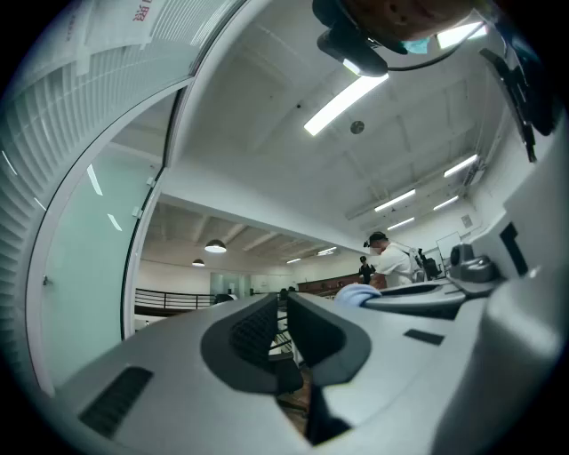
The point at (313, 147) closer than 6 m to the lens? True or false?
true
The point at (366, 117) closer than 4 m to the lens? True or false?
true
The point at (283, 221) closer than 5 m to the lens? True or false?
true
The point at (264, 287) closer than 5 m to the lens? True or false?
false
